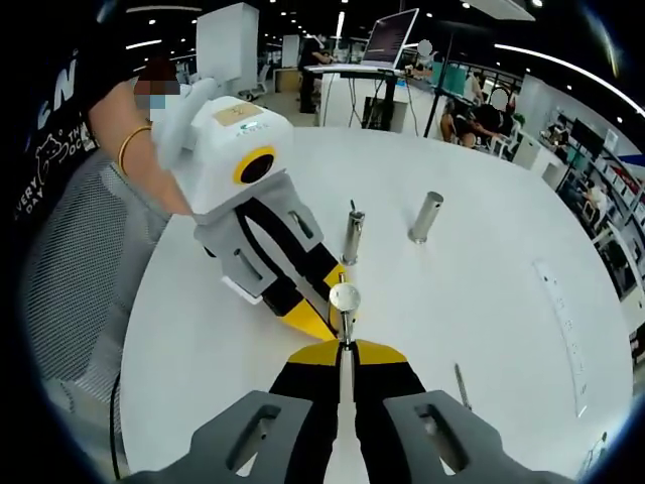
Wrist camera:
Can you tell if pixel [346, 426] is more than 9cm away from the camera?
yes
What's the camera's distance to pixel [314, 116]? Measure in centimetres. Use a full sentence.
The camera sees pixel [314, 116] at a depth of 281.0cm.
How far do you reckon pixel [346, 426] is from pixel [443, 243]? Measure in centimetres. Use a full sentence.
The straight-line distance between pixel [346, 426] and pixel [443, 243] is 23.5cm.
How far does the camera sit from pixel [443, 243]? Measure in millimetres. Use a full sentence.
Pixel [443, 243] has a depth from the camera of 254mm.
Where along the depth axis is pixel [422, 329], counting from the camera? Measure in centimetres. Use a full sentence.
Pixel [422, 329] sits 18.1cm from the camera.
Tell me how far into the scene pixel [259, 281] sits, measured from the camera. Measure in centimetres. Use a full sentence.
From the lens, pixel [259, 281] is about 13.5cm away.
